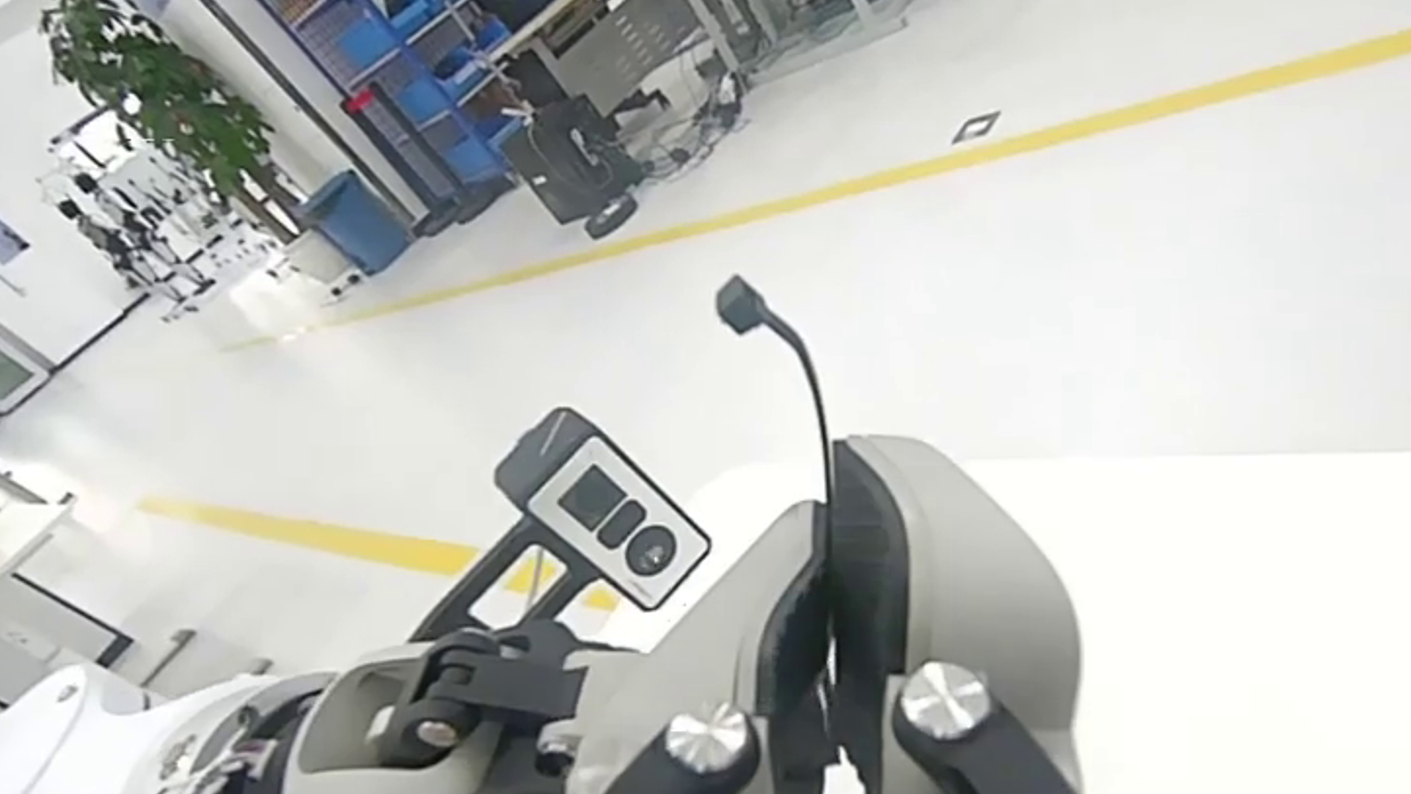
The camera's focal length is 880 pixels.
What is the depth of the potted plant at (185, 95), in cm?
483.1
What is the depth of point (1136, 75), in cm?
227.3
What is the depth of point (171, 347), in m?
5.786
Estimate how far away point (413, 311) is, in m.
4.266
